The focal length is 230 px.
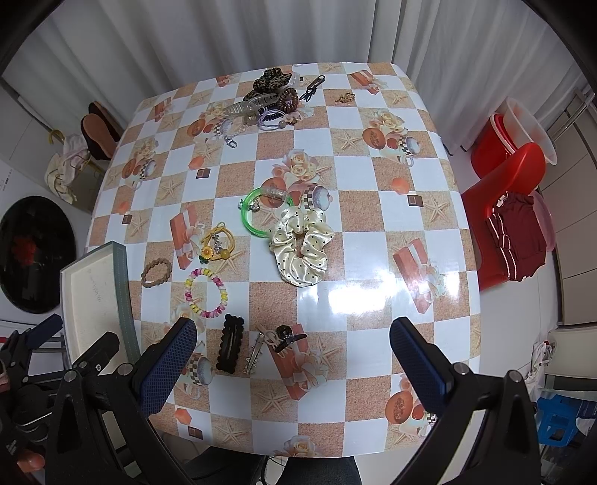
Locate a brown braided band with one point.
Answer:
[157, 273]

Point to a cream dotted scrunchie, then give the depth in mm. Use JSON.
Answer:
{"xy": [303, 246], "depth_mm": 277}

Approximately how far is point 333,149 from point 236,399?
40.9cm

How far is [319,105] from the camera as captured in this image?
380mm

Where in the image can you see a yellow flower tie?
(218, 243)

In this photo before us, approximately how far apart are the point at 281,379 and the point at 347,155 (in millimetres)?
352

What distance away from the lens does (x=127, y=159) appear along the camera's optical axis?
0.397 meters

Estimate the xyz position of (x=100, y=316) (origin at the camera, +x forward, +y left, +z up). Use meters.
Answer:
(0.305, 0.359, -0.115)

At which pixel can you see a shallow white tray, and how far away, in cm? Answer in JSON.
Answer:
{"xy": [123, 276], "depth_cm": 31.3}

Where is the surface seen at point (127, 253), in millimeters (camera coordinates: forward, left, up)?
(338, 298, 2)

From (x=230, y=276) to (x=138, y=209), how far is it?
0.785 ft

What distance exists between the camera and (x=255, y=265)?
31.2 cm

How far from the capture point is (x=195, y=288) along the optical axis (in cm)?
31.2

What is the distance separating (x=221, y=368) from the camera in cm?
27.4

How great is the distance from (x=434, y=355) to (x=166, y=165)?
1.582 ft

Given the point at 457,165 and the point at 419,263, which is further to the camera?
the point at 457,165

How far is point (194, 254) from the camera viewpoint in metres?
0.325

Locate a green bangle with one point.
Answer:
(266, 213)

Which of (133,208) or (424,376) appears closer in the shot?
(424,376)

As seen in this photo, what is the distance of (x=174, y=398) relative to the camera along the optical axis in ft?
0.891

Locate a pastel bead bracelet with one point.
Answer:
(206, 293)

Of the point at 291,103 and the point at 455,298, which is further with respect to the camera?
the point at 291,103

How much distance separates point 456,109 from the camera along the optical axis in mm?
641
